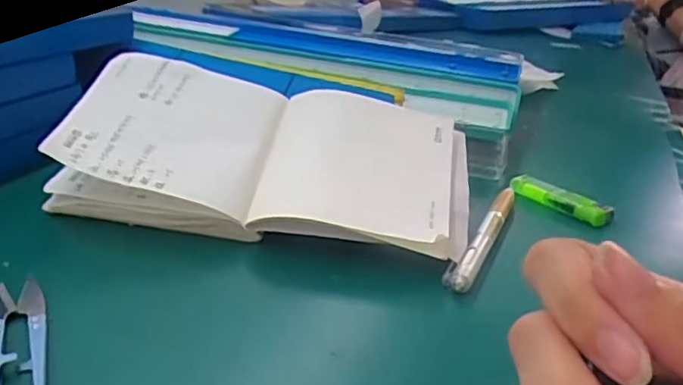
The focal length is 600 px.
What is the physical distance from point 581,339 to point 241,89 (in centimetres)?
32.1

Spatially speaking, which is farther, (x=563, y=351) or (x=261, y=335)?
(x=261, y=335)

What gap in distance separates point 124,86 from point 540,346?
1.067ft

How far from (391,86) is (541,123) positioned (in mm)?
193

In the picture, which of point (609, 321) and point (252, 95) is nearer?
point (609, 321)

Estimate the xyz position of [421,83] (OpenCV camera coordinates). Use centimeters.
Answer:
(7.4, -10.1, 55.5)

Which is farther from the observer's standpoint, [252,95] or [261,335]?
[252,95]

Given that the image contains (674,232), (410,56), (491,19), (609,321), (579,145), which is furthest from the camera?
(491,19)

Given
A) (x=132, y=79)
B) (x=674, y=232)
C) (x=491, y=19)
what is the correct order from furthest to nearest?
(x=491, y=19)
(x=674, y=232)
(x=132, y=79)

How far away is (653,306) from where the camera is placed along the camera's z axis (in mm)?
140

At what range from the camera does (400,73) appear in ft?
1.88

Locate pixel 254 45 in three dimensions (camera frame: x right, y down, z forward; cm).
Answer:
(-9.2, -15.4, 62.6)

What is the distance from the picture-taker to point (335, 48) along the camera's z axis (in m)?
0.64

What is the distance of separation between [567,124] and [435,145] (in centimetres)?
37.1

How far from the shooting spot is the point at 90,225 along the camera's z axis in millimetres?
352

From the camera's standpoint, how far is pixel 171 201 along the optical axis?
0.33 m

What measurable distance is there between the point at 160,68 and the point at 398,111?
169mm

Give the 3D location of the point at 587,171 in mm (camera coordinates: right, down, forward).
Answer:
(322, -27, 781)

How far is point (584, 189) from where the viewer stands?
0.80 meters

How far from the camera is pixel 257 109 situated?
411 mm

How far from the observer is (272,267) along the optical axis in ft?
1.12

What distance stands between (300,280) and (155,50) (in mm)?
263

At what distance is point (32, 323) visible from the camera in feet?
0.84
